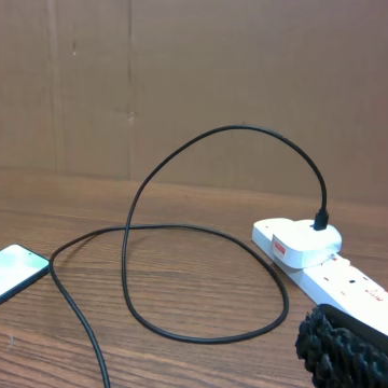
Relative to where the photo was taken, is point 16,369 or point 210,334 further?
point 210,334

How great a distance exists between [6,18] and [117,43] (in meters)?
0.203

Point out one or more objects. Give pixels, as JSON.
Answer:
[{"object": "cable", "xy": [85, 326]}]

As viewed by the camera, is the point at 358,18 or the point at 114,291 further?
the point at 358,18

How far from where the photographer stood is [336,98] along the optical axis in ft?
1.877

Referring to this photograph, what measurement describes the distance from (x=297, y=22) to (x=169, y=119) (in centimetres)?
23.7

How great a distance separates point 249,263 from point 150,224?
0.493ft

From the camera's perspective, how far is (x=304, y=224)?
41.6cm

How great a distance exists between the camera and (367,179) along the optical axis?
24.28 inches

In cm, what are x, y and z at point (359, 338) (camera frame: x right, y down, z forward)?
(3.5, 3.1, 8.1)

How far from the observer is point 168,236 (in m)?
0.480

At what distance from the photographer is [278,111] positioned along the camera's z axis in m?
0.586

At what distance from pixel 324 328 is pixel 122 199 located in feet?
1.653

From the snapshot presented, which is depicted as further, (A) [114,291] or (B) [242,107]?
(B) [242,107]

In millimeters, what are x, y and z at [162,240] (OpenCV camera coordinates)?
(-44, 63, 470)

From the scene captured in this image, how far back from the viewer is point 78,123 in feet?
2.027

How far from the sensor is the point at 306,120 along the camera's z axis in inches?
23.13

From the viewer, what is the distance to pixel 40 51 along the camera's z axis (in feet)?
1.882
